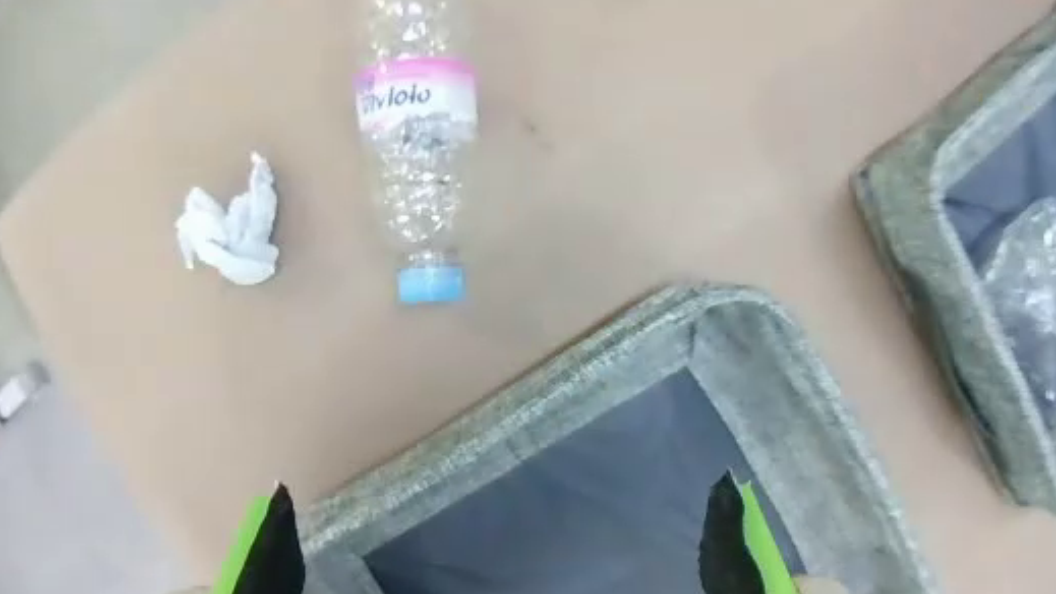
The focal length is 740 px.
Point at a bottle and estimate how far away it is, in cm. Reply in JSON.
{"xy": [416, 86], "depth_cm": 33.2}
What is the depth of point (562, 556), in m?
0.37
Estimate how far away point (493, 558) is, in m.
0.38
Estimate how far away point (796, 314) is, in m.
0.35
